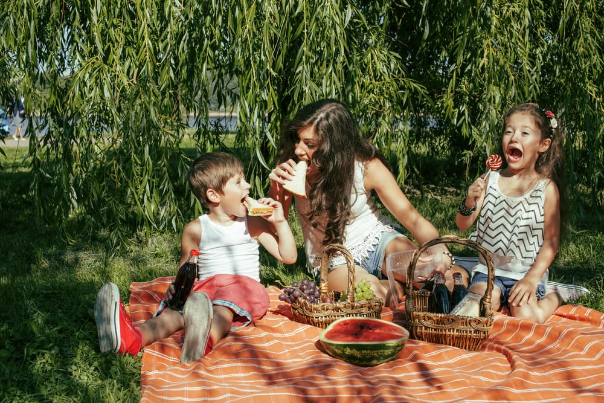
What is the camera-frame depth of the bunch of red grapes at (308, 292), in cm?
291.2
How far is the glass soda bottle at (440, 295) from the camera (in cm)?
280.7
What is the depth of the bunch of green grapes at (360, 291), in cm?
286.1
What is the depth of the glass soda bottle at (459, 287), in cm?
286.5
